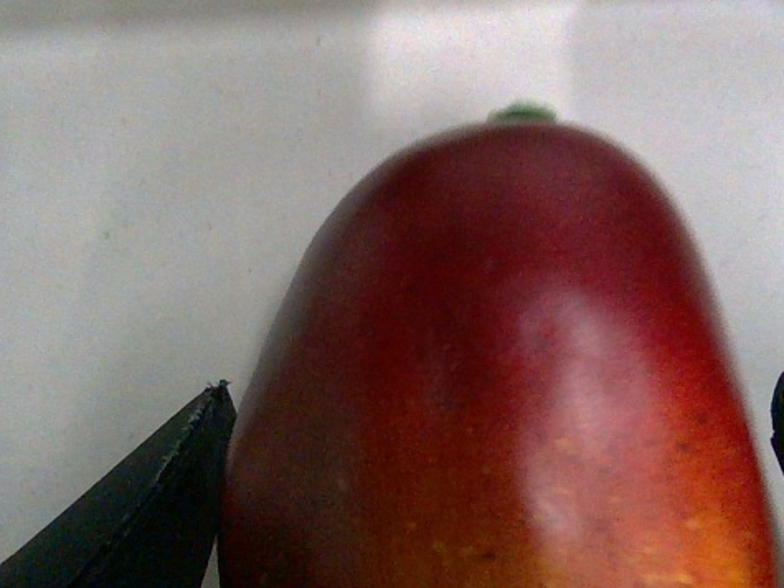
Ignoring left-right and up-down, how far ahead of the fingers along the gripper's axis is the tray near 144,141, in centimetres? 5.0cm
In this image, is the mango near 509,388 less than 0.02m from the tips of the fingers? No
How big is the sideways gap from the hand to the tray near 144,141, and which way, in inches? Left: 2.7in
